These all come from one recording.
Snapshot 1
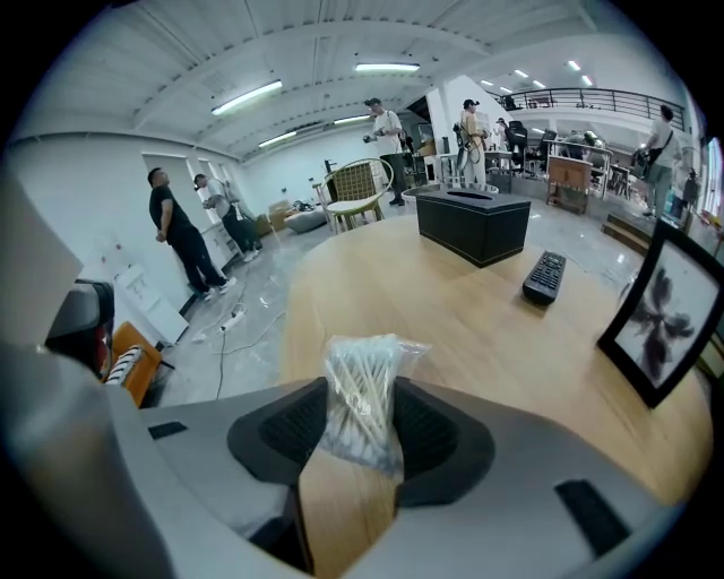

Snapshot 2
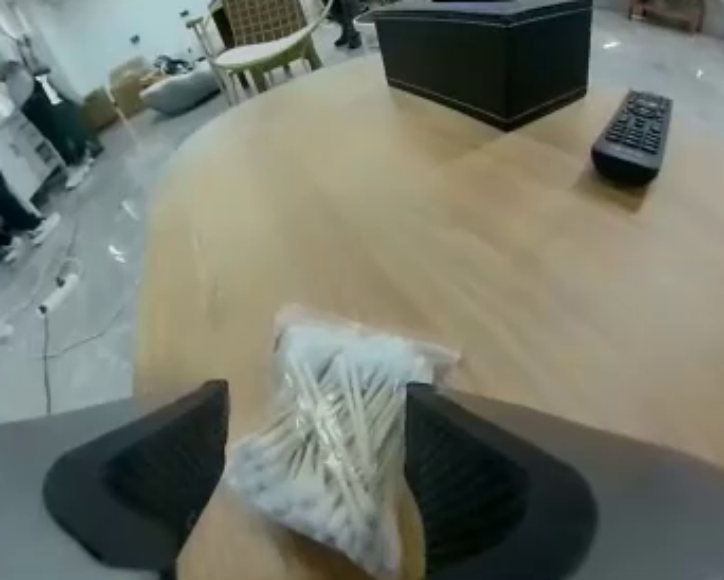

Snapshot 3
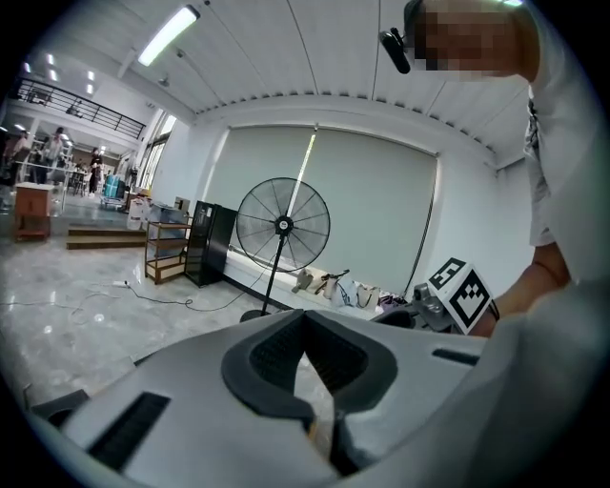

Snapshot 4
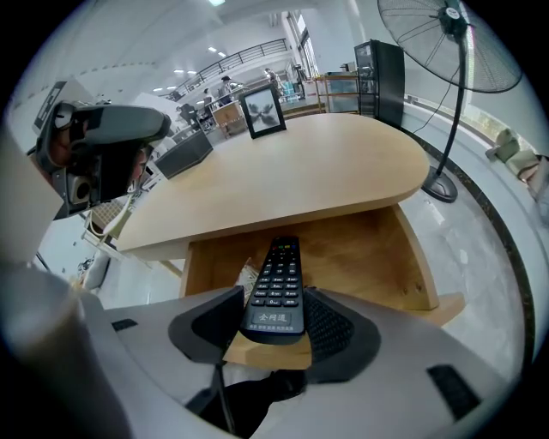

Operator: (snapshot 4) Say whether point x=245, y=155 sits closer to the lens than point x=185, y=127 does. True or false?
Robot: True.
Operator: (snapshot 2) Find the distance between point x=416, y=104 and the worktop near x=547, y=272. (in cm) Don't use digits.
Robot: Twenty-five centimetres.
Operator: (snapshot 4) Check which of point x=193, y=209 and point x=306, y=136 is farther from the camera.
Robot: Point x=306, y=136.
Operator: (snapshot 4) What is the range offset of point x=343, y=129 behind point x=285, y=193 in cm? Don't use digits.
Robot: Nine centimetres.
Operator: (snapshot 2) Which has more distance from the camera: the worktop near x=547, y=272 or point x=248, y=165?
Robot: Point x=248, y=165.
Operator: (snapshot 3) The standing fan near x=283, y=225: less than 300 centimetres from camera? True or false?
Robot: True.
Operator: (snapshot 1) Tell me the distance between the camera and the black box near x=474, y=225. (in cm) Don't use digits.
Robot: Twenty-three centimetres.
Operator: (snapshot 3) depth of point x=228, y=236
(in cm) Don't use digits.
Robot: One hundred eighty-four centimetres.
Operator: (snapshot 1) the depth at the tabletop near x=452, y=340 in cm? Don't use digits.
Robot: Eighteen centimetres.
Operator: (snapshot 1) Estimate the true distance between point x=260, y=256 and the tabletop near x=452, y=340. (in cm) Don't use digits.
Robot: Three hundred one centimetres.
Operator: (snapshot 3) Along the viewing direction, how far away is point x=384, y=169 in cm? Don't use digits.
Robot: One hundred sixty-three centimetres.
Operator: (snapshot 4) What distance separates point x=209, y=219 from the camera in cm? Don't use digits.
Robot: Sixteen centimetres.
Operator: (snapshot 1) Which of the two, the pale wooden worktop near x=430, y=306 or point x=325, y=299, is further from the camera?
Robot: Point x=325, y=299.
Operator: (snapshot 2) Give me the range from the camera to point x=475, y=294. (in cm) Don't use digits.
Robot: Eighteen centimetres.
